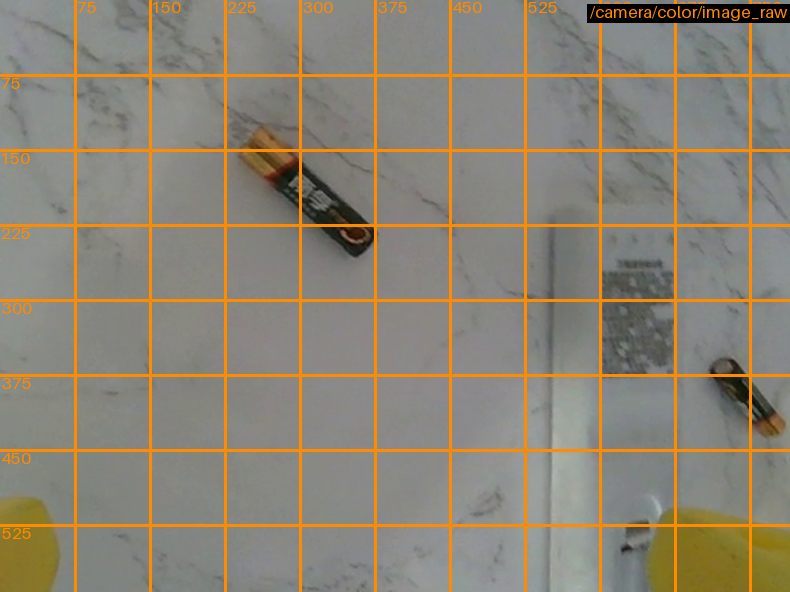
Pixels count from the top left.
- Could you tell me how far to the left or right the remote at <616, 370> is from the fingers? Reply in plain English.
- Best guess: 0.085 m right.
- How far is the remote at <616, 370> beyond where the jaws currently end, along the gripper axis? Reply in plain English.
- About 0.098 m along the axis.
